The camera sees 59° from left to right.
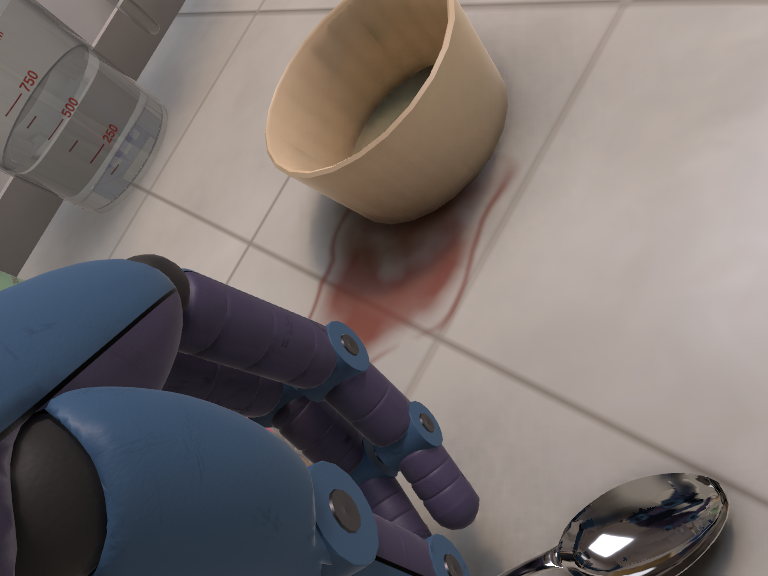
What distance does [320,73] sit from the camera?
316 mm

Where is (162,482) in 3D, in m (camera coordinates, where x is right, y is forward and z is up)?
(-0.028, 0.085, -0.024)

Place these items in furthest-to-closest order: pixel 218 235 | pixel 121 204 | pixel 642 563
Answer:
pixel 121 204 > pixel 218 235 > pixel 642 563

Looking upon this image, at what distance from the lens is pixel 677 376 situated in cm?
19.2

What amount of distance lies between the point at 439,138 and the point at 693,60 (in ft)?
0.299

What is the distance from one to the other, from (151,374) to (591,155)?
186 mm

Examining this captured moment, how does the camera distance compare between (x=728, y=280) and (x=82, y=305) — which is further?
(x=728, y=280)

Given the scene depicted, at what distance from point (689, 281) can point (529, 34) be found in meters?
0.143

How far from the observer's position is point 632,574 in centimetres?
17.3

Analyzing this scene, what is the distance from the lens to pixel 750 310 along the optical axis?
187mm

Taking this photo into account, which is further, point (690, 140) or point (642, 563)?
point (690, 140)

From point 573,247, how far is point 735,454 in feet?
0.279

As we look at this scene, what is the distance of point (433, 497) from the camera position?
0.592ft

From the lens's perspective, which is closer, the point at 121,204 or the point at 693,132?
the point at 693,132

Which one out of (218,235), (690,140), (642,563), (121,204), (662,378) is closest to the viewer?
(642,563)

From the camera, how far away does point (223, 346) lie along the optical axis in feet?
0.473

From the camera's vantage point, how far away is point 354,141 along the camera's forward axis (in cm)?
33.4

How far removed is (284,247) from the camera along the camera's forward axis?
0.341 meters

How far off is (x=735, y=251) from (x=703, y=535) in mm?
81

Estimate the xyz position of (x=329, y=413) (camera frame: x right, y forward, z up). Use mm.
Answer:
(-15, 191, -35)

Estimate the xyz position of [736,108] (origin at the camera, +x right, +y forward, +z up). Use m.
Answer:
(0.112, 0.215, 0.057)

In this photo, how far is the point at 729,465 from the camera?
6.87 inches

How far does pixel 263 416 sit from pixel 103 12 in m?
1.154
